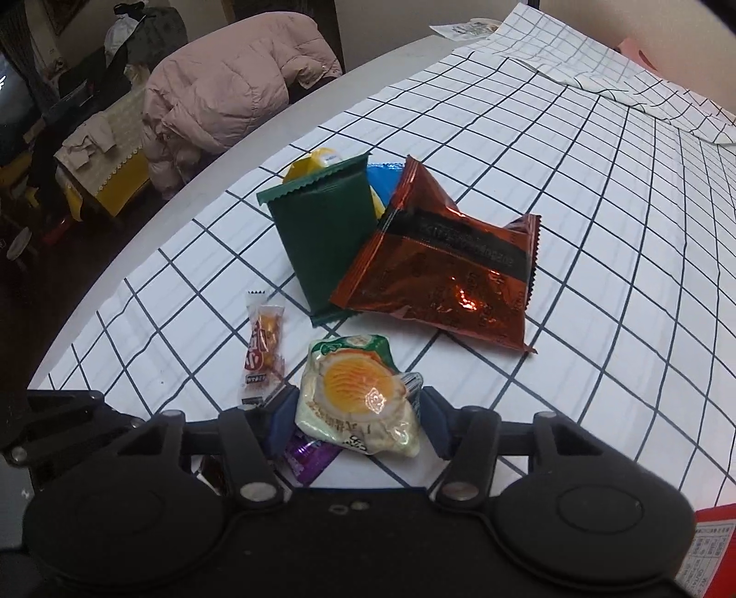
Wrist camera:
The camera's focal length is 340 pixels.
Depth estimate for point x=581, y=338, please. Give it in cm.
17.5 centimeters or so.
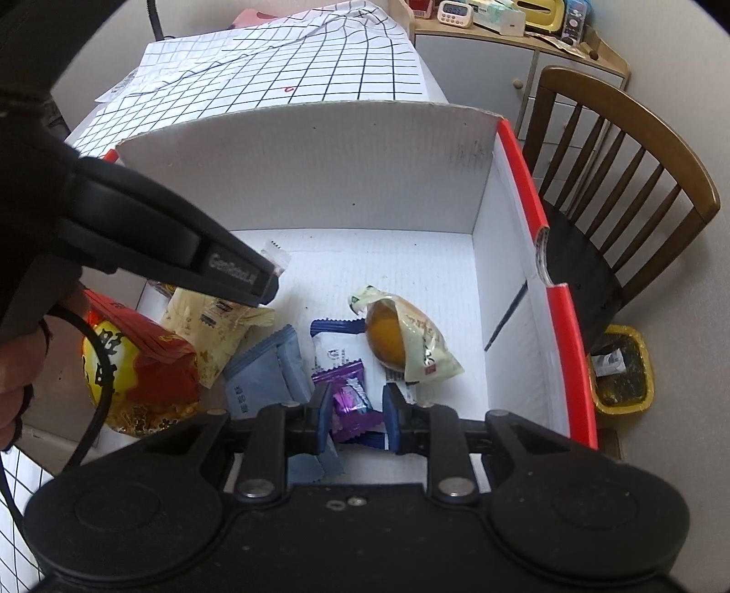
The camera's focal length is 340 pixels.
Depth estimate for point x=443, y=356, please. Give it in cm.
16.0 centimeters or so.
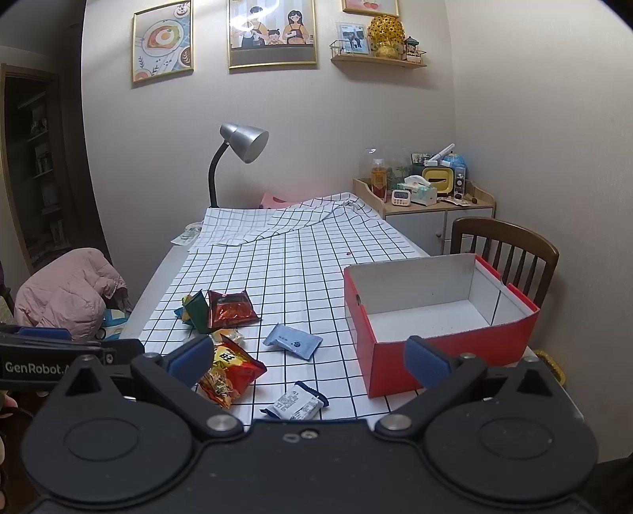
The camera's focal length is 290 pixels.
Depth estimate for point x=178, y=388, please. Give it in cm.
6.7 centimeters or so.
